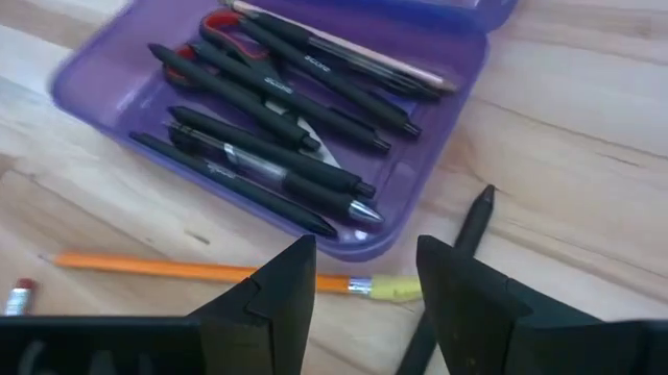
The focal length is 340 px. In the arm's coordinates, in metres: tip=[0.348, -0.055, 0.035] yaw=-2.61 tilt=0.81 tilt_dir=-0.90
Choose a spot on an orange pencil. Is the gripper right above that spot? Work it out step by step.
Orange pencil: pixel (390, 288)
Going straight down, the gripper lands at: (375, 276)
Offset right in the image ~ 0.006 m
Offset up in the image ~ -0.005 m
Image right, in the arm's axes = (cos(yaw), sin(yaw)) = (cos(-2.61), sin(-2.61)) = (-0.862, -0.507)
Image up, in the arm's axes = (-sin(yaw), cos(yaw)) = (0.507, -0.862)
Move = offset right * image right + offset up * image up = 0.006 * (-0.862, -0.507) + (-0.005) * (0.507, -0.862) = (-0.008, 0.001) m
Goal = tip + move = (0.348, -0.055) + (-0.008, 0.001) = (0.340, -0.054) m
Length of the move = sqrt((-0.008)**2 + 0.001**2) = 0.008 m
Lined up (within 0.02 m)? 0.008 < 0.02, so yes
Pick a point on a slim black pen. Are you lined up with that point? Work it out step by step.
Slim black pen: pixel (395, 119)
Going straight down, the gripper lands at: (375, 276)
Offset right in the image ~ 0.014 m
Offset up in the image ~ 0.082 m
Image right, in the arm's axes = (cos(yaw), sin(yaw)) = (cos(-2.61), sin(-2.61)) = (-0.862, -0.507)
Image up, in the arm's axes = (-sin(yaw), cos(yaw)) = (0.507, -0.862)
Move = offset right * image right + offset up * image up = 0.014 * (-0.862, -0.507) + 0.082 * (0.507, -0.862) = (0.030, -0.078) m
Goal = tip + move = (0.348, -0.055) + (0.030, -0.078) = (0.378, -0.133) m
Length of the move = sqrt(0.030**2 + (-0.078)**2) = 0.084 m
Lined up (within 0.02 m)? 0.084 >= 0.02, so no
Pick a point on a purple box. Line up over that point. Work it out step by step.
Purple box: pixel (110, 89)
Going straight down, the gripper lands at: (375, 276)
Offset right in the image ~ -0.163 m
Offset up in the image ~ 0.120 m
Image right, in the arm's axes = (cos(yaw), sin(yaw)) = (cos(-2.61), sin(-2.61)) = (-0.862, -0.507)
Image up, in the arm's axes = (-sin(yaw), cos(yaw)) = (0.507, -0.862)
Move = offset right * image right + offset up * image up = -0.163 * (-0.862, -0.507) + 0.120 * (0.507, -0.862) = (0.201, -0.021) m
Goal = tip + move = (0.348, -0.055) + (0.201, -0.021) = (0.549, -0.076) m
Length of the move = sqrt(0.201**2 + (-0.021)**2) = 0.202 m
Lined up before the move (within 0.02 m)? 0.202 >= 0.02, so no
